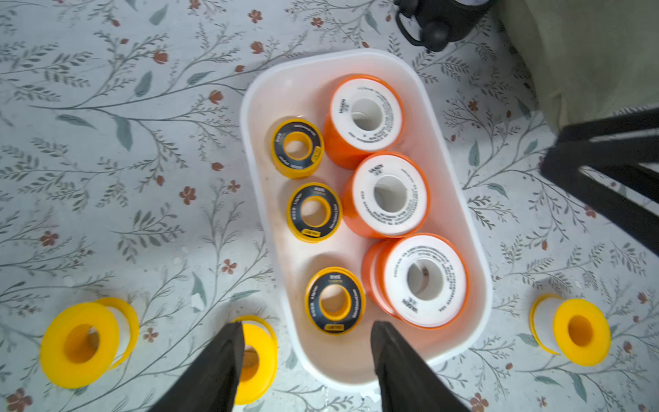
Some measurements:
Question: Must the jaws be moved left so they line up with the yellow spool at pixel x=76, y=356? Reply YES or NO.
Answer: YES

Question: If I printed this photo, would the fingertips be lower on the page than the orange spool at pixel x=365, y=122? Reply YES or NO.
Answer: YES.

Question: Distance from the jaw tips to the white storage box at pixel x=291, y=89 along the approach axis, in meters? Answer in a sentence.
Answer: The along-axis distance from the fingertips to the white storage box at pixel x=291, y=89 works out to 0.179 meters.

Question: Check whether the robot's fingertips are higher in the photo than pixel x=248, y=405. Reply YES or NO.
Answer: YES.

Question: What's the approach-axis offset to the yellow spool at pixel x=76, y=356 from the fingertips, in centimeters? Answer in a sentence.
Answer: Counting only the direction the gripper points, the yellow spool at pixel x=76, y=356 is ahead of the jaw tips by 5.2 centimeters.

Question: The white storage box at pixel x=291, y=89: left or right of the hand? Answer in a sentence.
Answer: For alignment with the white storage box at pixel x=291, y=89, the direction of travel is left.

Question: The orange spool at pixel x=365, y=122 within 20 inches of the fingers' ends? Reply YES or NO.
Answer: YES

